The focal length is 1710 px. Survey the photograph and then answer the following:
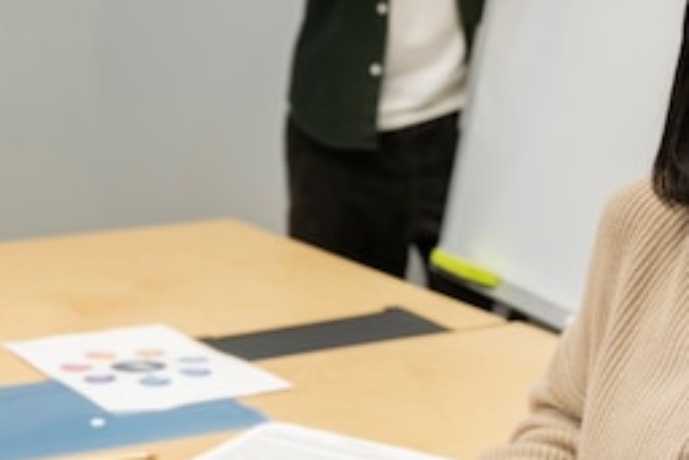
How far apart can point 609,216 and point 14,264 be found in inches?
46.6

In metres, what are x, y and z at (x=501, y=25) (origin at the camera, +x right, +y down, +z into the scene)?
(0.25, -0.33, 2.73)

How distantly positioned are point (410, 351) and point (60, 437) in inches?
20.3

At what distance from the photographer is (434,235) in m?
3.05

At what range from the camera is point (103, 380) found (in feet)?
6.37

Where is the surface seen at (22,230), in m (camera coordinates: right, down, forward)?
(-0.86, 0.00, 4.56)

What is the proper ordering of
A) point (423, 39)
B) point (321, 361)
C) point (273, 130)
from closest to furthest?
point (321, 361) → point (423, 39) → point (273, 130)

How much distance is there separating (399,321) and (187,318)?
0.28m

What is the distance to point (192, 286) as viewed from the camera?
7.75 ft

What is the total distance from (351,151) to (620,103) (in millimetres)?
677

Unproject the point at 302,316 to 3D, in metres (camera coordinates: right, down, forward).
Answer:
(-0.05, 0.11, 2.25)

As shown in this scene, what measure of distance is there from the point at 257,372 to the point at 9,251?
0.68m

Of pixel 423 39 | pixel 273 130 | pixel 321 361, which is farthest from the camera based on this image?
pixel 273 130

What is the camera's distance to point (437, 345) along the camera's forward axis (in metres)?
2.14

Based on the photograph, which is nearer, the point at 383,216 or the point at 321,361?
the point at 321,361

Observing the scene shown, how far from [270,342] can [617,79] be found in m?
0.70

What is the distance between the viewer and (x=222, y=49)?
413cm

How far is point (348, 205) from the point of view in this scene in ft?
10.0

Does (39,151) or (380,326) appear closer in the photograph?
(380,326)

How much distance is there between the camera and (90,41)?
4.57 metres

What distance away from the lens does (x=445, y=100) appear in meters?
2.99

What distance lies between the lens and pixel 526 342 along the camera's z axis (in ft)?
7.07

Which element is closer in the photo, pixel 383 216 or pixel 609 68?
pixel 609 68
